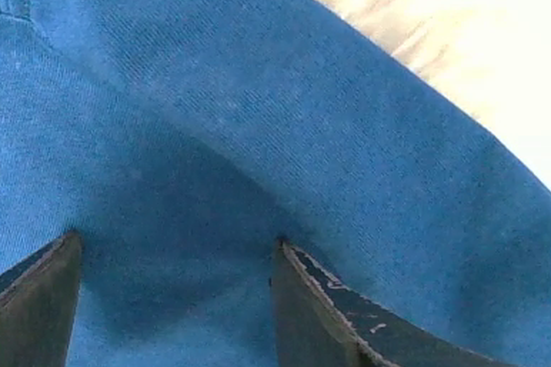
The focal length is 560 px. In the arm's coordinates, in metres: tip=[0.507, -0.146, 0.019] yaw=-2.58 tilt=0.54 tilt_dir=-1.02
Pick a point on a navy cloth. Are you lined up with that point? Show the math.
Navy cloth: pixel (42, 56)
Where the gripper would land: (174, 246)
Gap right in the picture ~ -0.032 m
Gap up in the picture ~ 0.050 m
Picture right, in the arm's axes = (cos(yaw), sin(yaw)) = (cos(-2.58), sin(-2.58)) = (-0.846, -0.533)
Picture up, in the arm's axes = (-sin(yaw), cos(yaw)) = (0.533, -0.846)
Move = gap right * picture right + gap up * picture up = -0.032 * (-0.846, -0.533) + 0.050 * (0.533, -0.846) = (0.054, -0.025) m
Goal = tip + move = (0.507, -0.146) + (0.054, -0.025) = (0.561, -0.171) m
Distance to move = sqrt(0.054**2 + (-0.025)**2) = 0.060 m
Lined up (within 0.02 m)? 0.060 >= 0.02, so no
